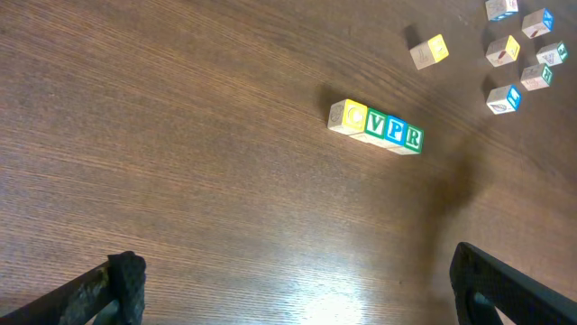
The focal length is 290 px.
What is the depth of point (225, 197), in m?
0.285
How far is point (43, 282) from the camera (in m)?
0.224
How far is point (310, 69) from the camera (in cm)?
33.0
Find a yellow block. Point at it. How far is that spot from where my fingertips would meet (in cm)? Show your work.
Where the fingertips would meet: pixel (286, 266), depth ≈ 9.5 cm
Yellow block: pixel (437, 46), depth ≈ 38.5 cm
Ahead = object depth − fingertip depth = 38.5 − 9.5 = 29.0 cm
Right of the fingertips ≈ 19.8 cm
Down from the fingertips ≈ -18.8 cm
Distance = √(ahead² + right² + down²) = √(29.0² + 19.8² + (-18.8)²) = 39.8 cm
